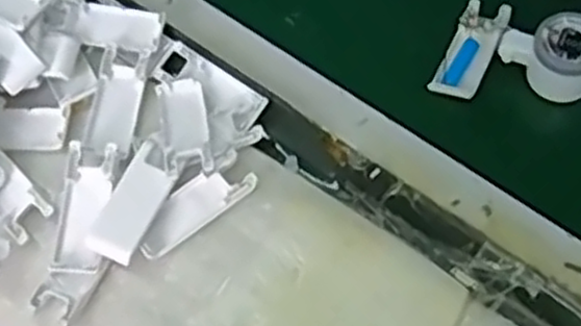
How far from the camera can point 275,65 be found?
0.69 meters

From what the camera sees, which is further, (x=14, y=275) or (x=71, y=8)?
(x=71, y=8)

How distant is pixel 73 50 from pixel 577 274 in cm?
46.4

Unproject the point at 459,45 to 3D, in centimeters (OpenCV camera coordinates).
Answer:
(14.8, -10.3, 66.4)

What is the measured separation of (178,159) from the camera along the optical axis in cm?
62.3

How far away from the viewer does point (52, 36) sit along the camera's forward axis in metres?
0.69

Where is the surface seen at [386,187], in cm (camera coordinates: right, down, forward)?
(7.9, 2.0, 62.1)

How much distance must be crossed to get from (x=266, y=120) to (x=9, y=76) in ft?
0.71

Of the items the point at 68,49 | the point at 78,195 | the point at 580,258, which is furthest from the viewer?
the point at 68,49

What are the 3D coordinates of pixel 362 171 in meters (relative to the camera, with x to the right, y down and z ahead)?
(0.060, 0.007, 0.629)

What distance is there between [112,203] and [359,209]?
0.19 metres

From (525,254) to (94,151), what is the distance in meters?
0.36

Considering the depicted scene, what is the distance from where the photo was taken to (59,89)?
68.5 centimetres

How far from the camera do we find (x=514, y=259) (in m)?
0.58

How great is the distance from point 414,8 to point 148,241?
0.34 meters

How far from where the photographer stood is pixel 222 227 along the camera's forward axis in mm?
613

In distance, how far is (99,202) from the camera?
0.62 metres

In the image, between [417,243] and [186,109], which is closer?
[417,243]

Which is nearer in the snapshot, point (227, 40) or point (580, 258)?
point (580, 258)

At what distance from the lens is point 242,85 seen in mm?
669

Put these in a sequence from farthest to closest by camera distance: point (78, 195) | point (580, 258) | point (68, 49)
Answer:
point (68, 49) → point (78, 195) → point (580, 258)

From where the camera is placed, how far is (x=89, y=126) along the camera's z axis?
2.175 ft

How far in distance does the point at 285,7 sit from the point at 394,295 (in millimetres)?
327
